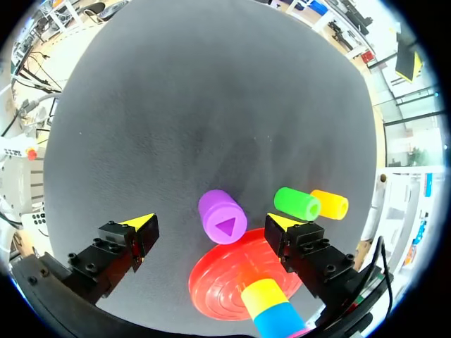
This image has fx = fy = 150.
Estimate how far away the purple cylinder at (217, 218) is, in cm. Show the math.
True span: about 2.9 cm
Opposite edges: (204, 230), (237, 203)
Span in pixels = sqrt((237 - 204)^2 + (230 - 203)^2) = 43 px
Distance = focal length * true span / span in pixels = 150 * 2.9 / 43 = 10.1 cm
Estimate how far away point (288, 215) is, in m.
0.158
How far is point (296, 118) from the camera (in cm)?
16.2
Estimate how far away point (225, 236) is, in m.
0.094
